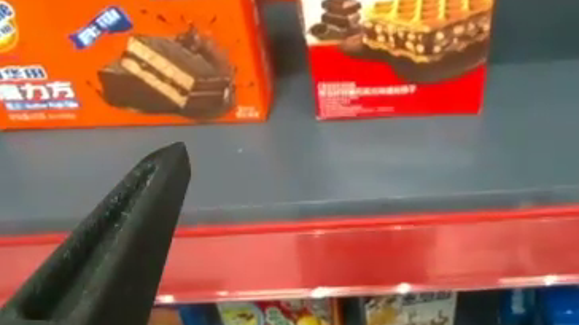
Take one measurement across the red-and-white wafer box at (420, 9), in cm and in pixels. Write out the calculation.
Physical size ≈ 9.6 cm
Edges: (301, 9), (493, 9)
Apparent size = 493 - 301 = 192 px
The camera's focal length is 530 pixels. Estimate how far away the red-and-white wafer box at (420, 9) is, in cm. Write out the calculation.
Depth = focal length · physical size / apparent size = 530 · 9.6 / 192 = 26.5 cm
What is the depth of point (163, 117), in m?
0.31
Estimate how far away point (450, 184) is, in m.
0.26
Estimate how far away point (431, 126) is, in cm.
29.8
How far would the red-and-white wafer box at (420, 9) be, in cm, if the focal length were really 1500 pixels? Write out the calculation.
Depth = focal length · physical size / apparent size = 1500 · 9.6 / 192 = 75.0 cm
